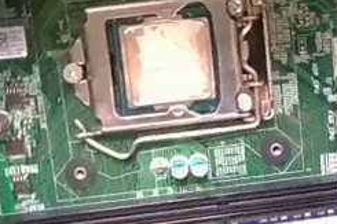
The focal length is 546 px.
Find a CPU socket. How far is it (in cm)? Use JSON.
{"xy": [172, 65], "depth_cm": 19.8}
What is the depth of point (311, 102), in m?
0.209
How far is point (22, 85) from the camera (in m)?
0.200
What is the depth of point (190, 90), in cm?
20.0
